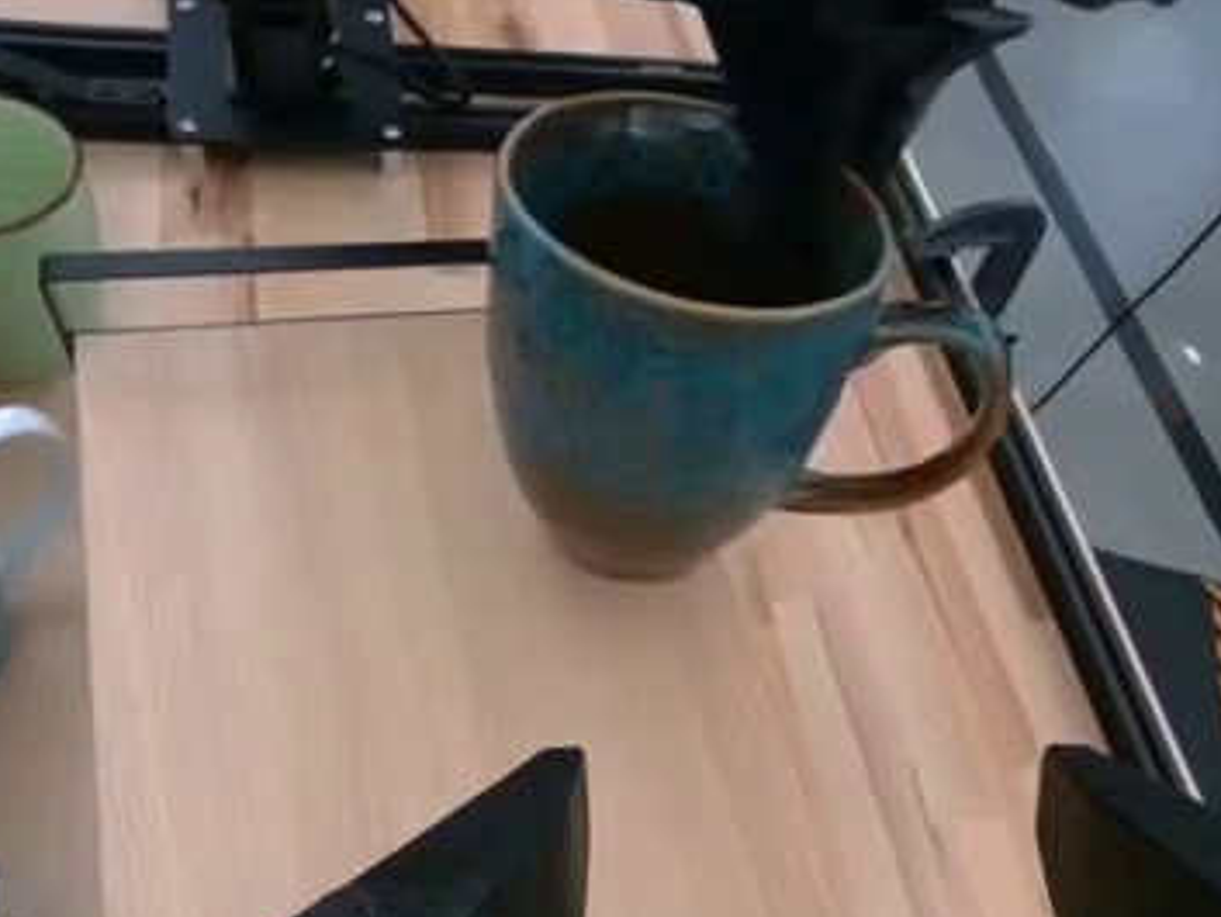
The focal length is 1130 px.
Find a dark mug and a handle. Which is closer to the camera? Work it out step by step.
Dark mug: at (686, 333), depth ~ 24.8 cm
Handle: at (5, 427), depth ~ 40.1 cm
Compare the depths: 24.8 < 40.1
Closer: dark mug
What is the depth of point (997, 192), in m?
2.205
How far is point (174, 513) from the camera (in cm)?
34.9
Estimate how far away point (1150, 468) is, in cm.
190.4
